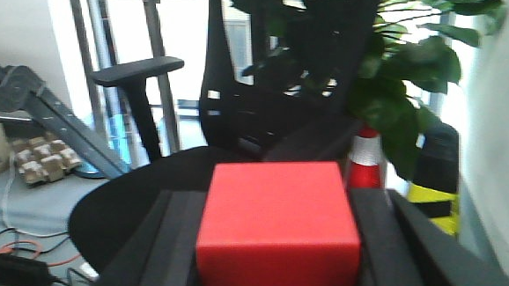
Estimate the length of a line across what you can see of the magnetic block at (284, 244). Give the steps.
Physical size ≈ 3.0 cm
Endpoints: (196, 244), (360, 244)
Size in pixels = 360 − 196 = 164 px
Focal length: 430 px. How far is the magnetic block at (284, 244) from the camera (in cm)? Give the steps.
Distance from the camera = focal length × physical size / size in pixels = 430 × 3.0 / 164 = 7.9 cm
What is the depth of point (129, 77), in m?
0.991
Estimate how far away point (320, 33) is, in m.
0.970
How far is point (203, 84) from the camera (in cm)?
115.7
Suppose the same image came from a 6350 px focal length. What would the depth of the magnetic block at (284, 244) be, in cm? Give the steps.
Distance from the camera = focal length × physical size / size in pixels = 6350 × 3.0 / 164 = 116.2 cm
